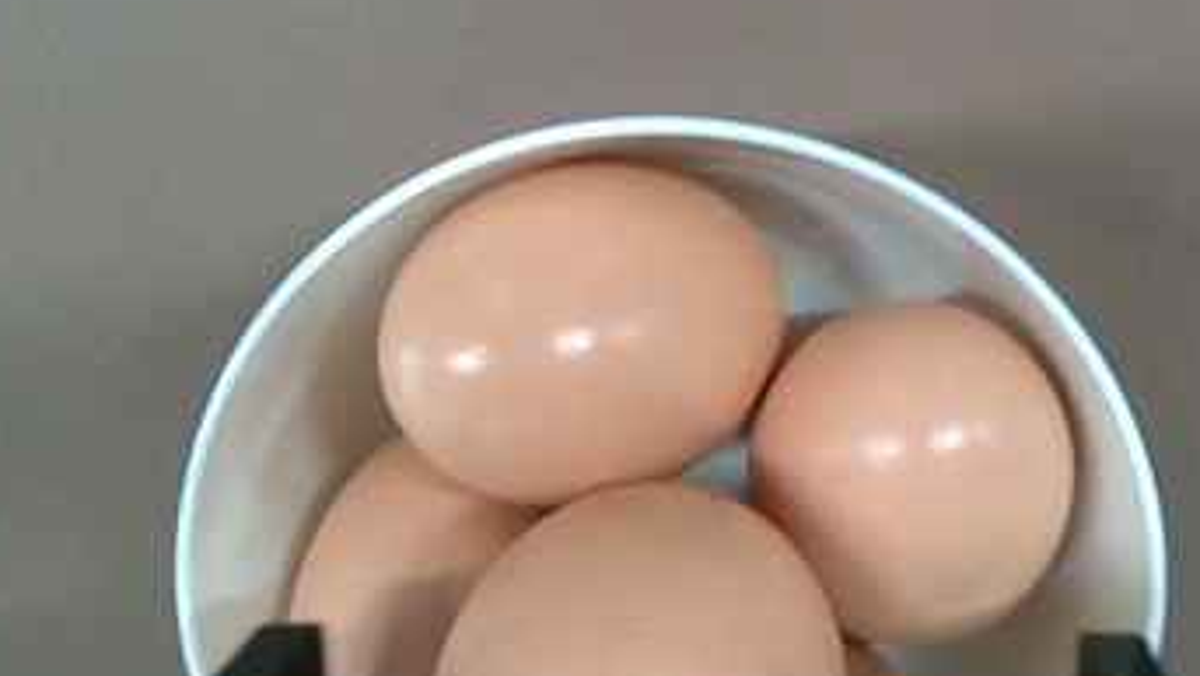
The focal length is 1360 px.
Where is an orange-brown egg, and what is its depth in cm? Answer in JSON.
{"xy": [914, 439], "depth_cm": 16.1}
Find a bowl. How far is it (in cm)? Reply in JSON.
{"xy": [858, 236], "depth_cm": 19.0}
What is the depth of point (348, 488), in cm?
17.5
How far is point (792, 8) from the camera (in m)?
0.20
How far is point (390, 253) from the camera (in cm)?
16.4
